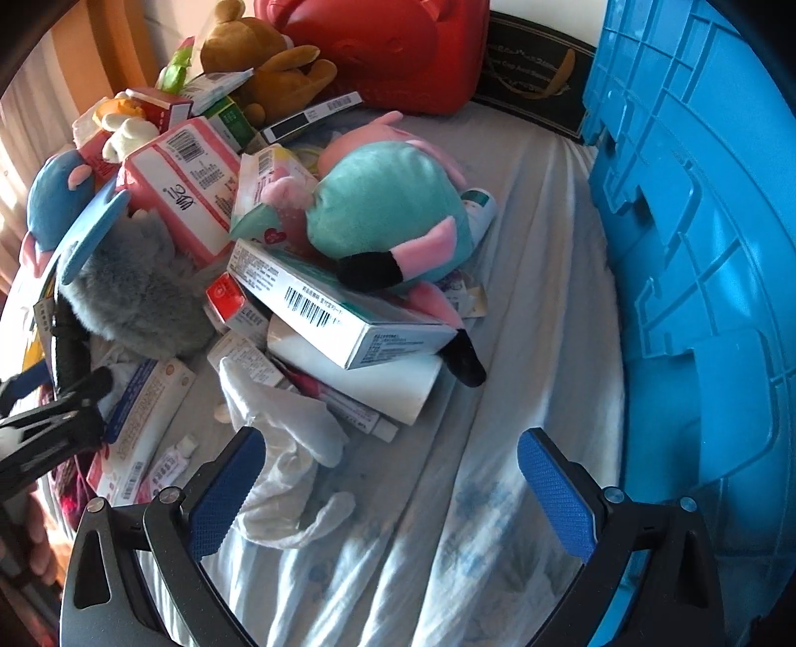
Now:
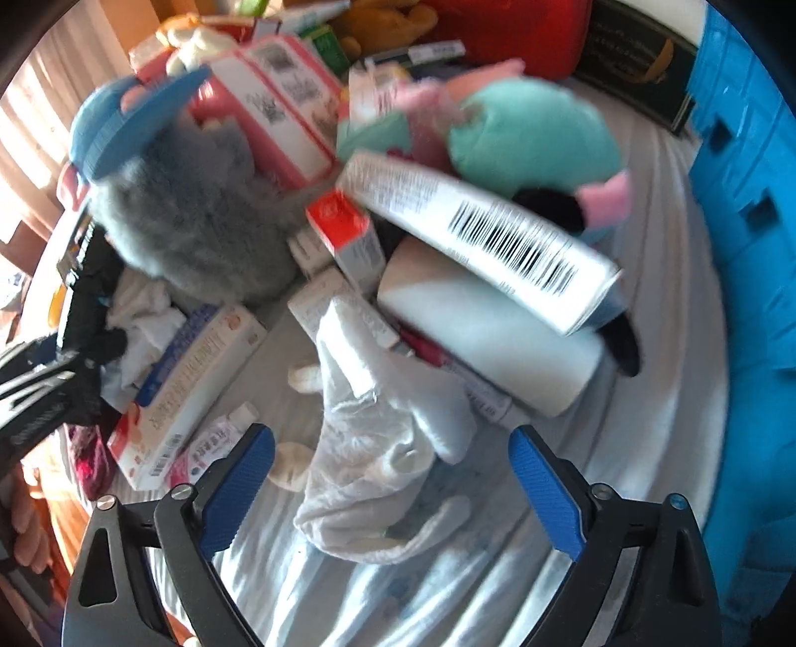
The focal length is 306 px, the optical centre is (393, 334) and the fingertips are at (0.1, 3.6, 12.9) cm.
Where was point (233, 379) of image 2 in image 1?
[174, 416]
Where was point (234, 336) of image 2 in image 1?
[171, 381]
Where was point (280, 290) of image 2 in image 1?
[204, 344]
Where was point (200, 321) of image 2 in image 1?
[145, 372]
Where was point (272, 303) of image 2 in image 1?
[200, 354]
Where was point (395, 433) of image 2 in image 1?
[284, 445]
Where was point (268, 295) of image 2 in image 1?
[194, 348]
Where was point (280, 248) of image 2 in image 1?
[198, 314]
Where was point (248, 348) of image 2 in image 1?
[183, 389]
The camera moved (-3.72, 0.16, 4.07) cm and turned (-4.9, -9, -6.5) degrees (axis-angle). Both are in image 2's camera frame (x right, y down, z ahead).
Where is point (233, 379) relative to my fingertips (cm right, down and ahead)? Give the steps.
Same point in image 1: (174, 416)
Lens distortion: too large to triangulate
Depth by eye ≈ 13.7 cm
Right of the camera ≈ -8.0 cm
Down from the camera ≈ 2.3 cm
Offset = (right, down, depth) - fingertips = (-8.0, 2.3, 13.7) - (0.1, 3.6, 12.9) = (-8.1, -1.3, 0.8) cm
Between the fingers? no
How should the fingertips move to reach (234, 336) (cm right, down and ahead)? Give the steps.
Same point in image 1: (171, 381)
Lens distortion: too large to triangulate
Depth by eye ≈ 13.5 cm
Right of the camera ≈ -7.8 cm
Down from the camera ≈ 0.1 cm
Offset = (right, down, depth) - fingertips = (-7.8, 0.1, 13.5) - (0.1, 3.6, 12.9) = (-7.9, -3.5, 0.6) cm
Between the fingers? no
